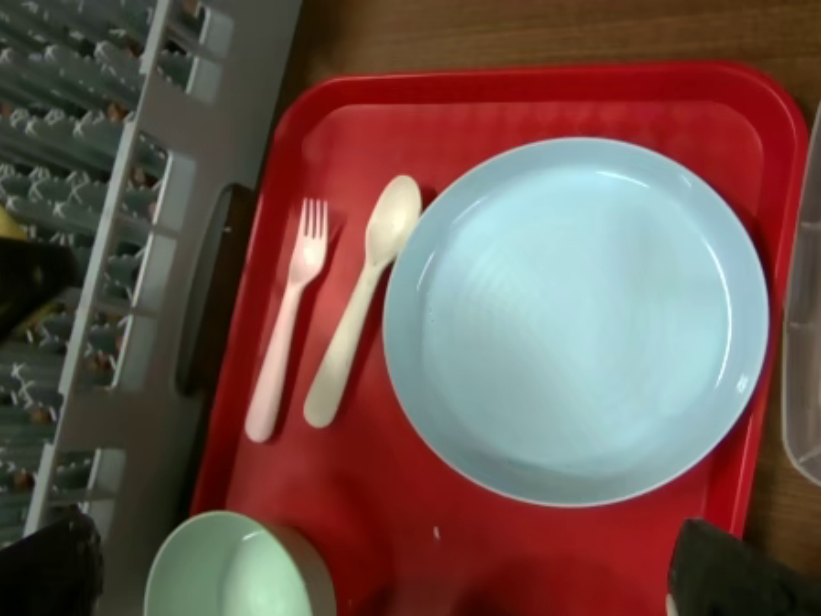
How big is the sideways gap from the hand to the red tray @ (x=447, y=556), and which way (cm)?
Right by 3.2 centimeters.
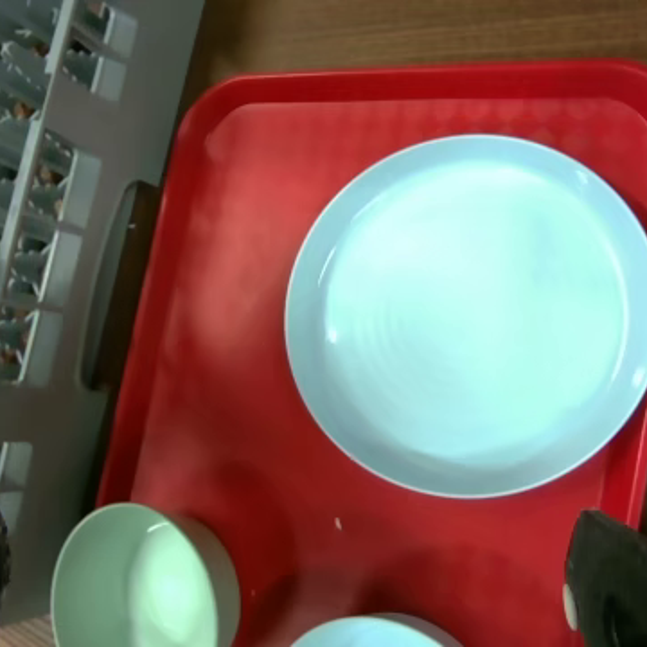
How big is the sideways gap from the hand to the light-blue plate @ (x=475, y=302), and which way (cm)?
Right by 9.7 centimeters.
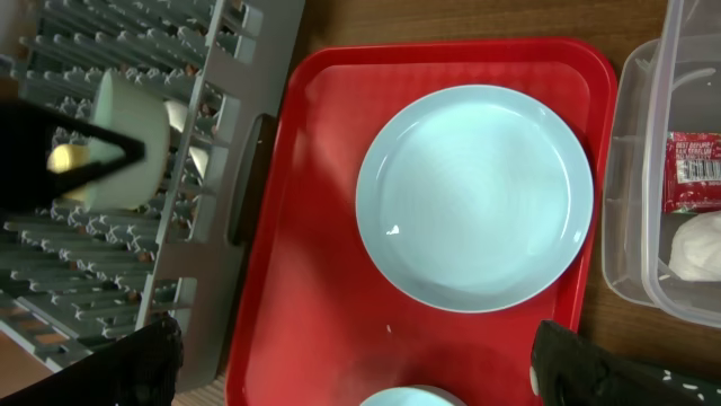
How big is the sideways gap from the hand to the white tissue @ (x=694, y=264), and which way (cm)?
Right by 20.1 centimeters.
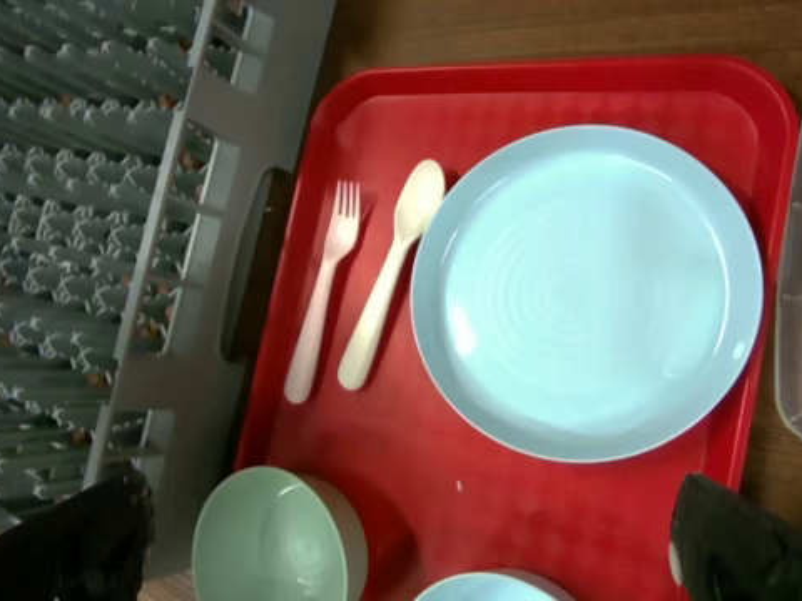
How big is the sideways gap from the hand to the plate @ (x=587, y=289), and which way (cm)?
Right by 9.6 centimeters.
